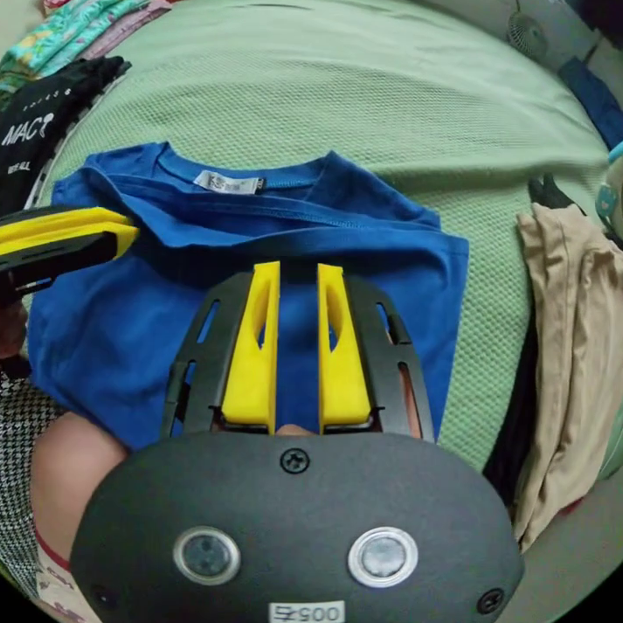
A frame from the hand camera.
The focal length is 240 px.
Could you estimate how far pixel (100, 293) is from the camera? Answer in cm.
16.6 centimetres.
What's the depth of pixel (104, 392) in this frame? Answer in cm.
16.4 centimetres.
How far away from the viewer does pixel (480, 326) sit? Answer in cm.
18.8 centimetres.
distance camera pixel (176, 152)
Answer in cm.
19.4 centimetres.
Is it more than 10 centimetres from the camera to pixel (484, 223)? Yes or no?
Yes.
